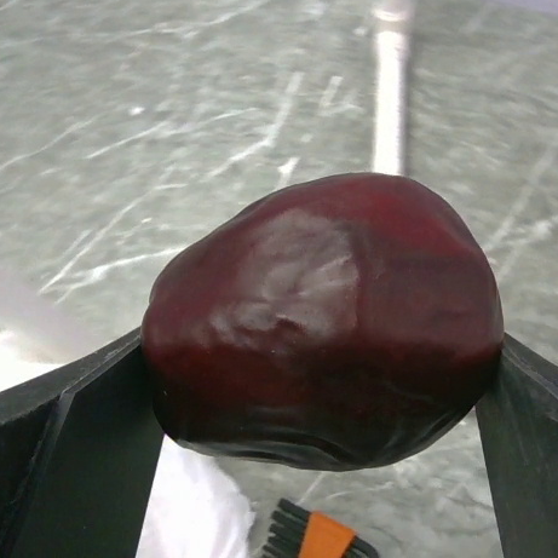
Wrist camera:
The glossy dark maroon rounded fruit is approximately 7.7 cm in width.
